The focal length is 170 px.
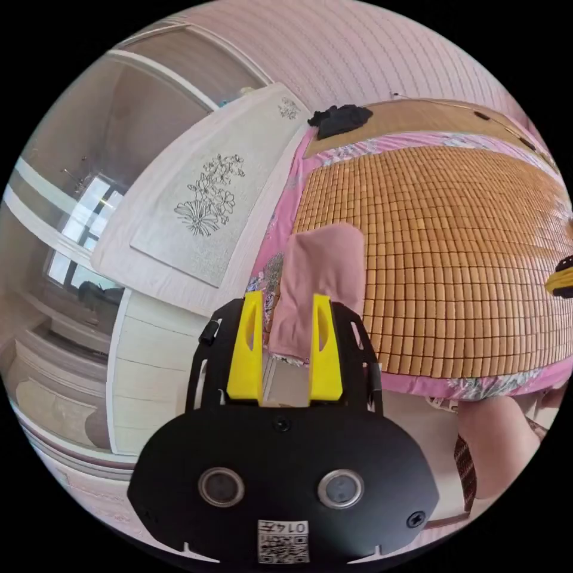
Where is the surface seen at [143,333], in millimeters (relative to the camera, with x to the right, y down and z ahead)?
(-579, 167, 512)

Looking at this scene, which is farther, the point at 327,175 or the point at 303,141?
the point at 303,141

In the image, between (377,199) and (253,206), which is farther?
(253,206)

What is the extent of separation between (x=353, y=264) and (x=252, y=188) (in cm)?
62.0

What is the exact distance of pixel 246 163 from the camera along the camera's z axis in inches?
25.46

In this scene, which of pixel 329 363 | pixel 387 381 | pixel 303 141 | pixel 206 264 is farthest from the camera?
pixel 303 141

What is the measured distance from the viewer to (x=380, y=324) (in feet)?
1.18

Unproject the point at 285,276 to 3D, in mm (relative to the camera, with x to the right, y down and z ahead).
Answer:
(-5, -43, 458)

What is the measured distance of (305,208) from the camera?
668 millimetres

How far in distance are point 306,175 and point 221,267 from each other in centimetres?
65.8

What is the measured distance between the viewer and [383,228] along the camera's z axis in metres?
0.44

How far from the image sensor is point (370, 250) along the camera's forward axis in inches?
17.29

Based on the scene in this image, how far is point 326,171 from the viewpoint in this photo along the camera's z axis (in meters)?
0.70

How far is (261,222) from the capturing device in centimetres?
74.4

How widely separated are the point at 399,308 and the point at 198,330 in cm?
77.9

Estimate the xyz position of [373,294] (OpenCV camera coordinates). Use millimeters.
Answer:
(220, 6, 394)

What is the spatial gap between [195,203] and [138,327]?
1.750ft

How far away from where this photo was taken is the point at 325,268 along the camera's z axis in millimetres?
392

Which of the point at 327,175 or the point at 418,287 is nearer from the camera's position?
the point at 418,287

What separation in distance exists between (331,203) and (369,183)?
0.584 ft

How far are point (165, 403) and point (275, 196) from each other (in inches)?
45.60

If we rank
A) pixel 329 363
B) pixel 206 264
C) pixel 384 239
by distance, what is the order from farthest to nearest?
pixel 206 264, pixel 384 239, pixel 329 363

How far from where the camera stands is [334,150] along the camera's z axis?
739 mm
